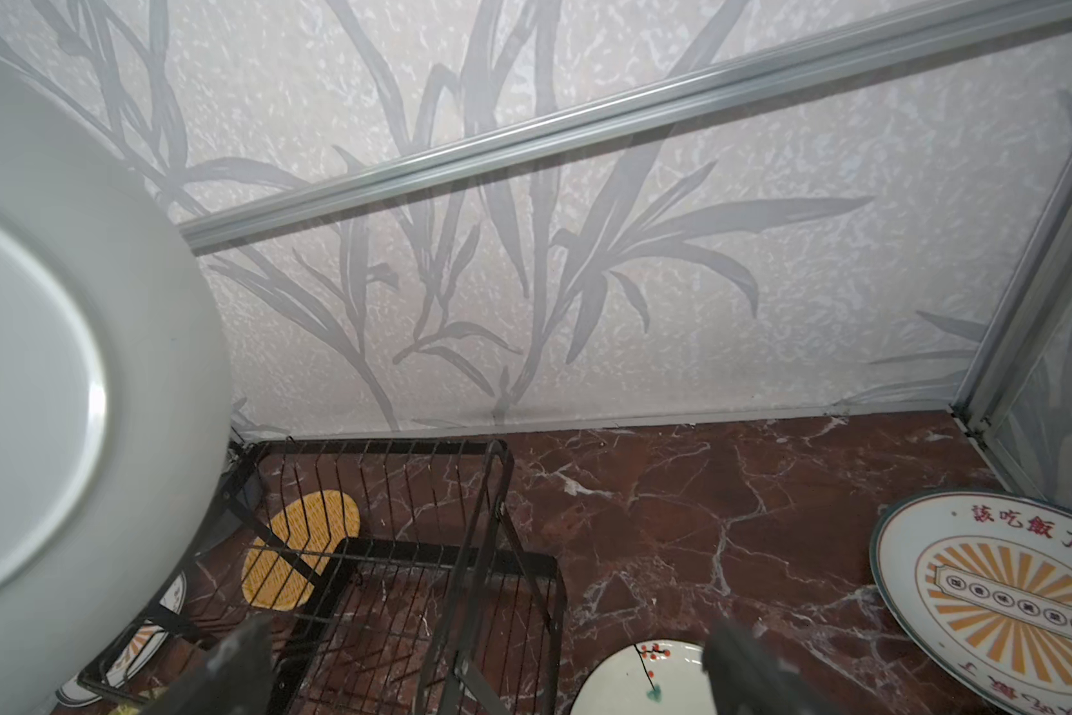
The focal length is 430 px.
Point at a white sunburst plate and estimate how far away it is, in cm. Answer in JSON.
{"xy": [995, 570], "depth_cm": 39.4}
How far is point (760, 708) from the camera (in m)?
0.076
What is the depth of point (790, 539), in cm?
46.7
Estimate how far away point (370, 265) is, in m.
0.608
